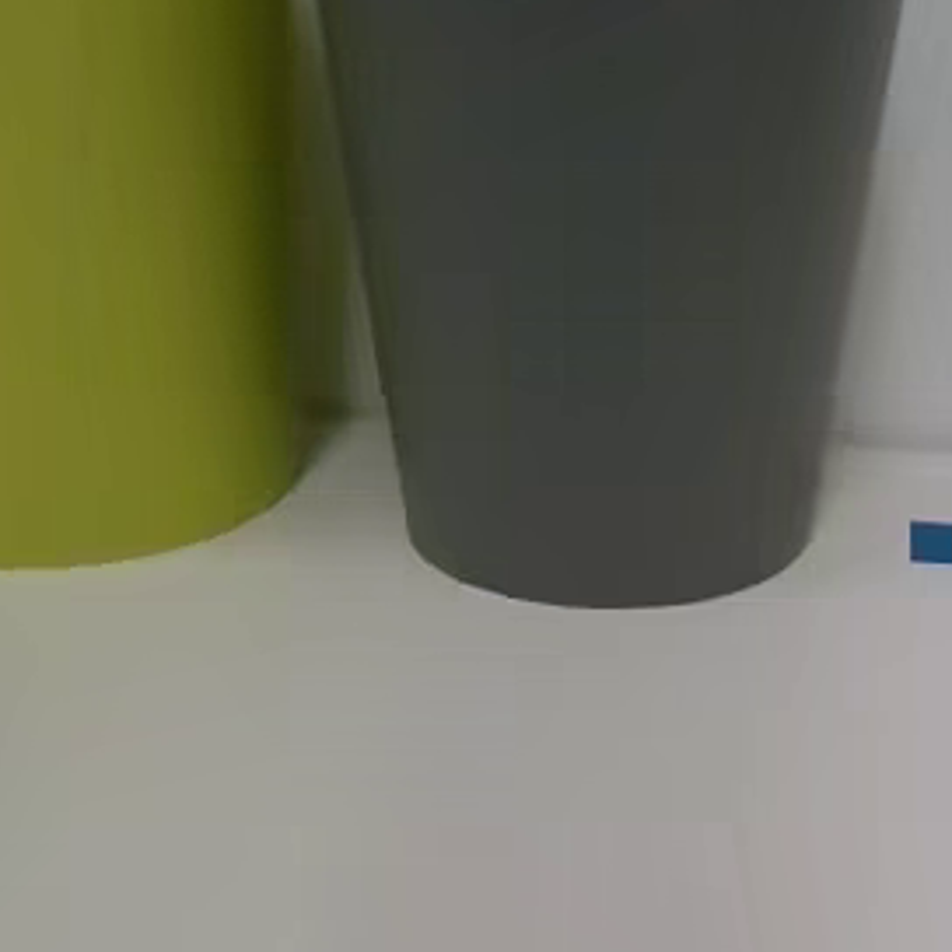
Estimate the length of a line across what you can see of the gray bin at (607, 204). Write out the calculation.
Real span ≈ 16.3 cm
Edges: (360, 230), (857, 238)
Apparent span = sqrt((857 - 360)^2 + (238 - 230)^2) = 497 px
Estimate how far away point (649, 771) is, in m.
0.390
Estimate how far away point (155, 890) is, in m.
0.335
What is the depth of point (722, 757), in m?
0.397
